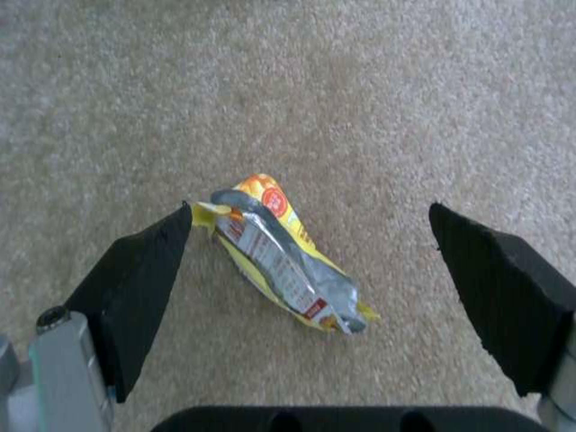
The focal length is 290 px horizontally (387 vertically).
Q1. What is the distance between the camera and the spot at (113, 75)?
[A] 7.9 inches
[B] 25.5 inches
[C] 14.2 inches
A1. [A]

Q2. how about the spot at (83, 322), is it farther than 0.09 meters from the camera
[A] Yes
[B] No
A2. [B]

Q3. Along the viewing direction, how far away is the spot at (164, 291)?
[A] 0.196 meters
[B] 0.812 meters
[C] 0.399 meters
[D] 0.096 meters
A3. [D]

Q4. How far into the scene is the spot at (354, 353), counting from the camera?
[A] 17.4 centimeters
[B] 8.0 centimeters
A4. [A]

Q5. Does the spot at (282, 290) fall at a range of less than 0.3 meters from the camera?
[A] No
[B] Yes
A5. [B]

